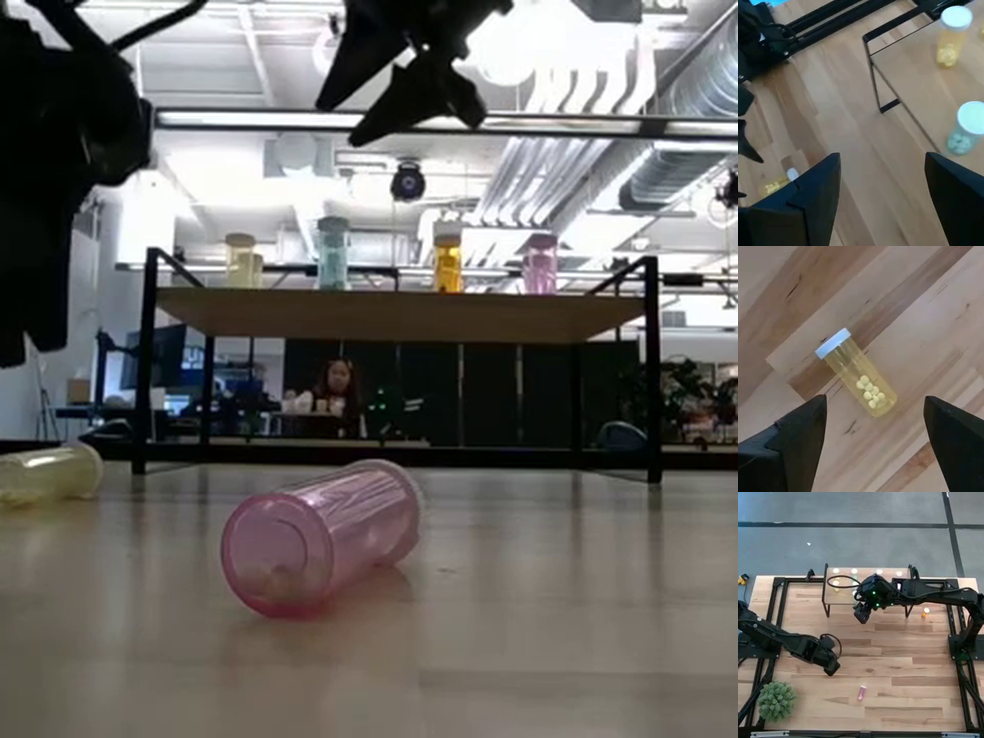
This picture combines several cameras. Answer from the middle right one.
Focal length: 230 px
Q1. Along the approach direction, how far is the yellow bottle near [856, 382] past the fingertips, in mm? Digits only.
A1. 59

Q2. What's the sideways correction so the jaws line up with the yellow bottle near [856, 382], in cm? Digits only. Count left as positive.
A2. 1.2

